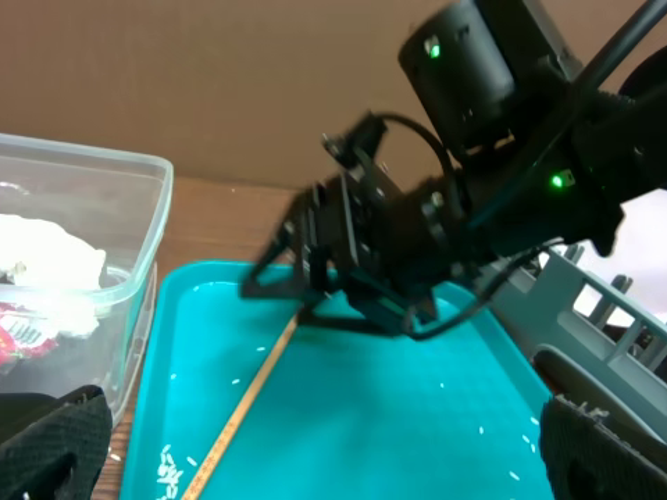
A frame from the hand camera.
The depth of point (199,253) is 43.8 centimeters.
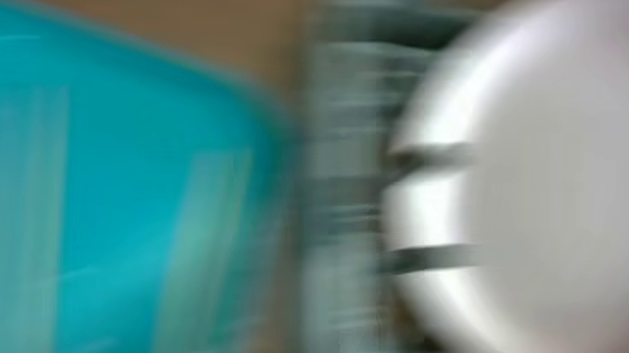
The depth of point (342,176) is 31.0 centimeters.
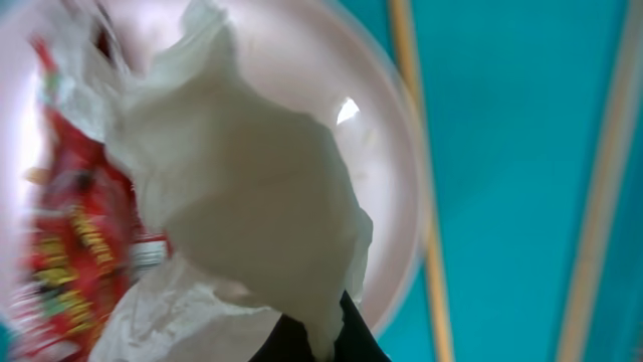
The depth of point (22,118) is 13.0 centimeters.
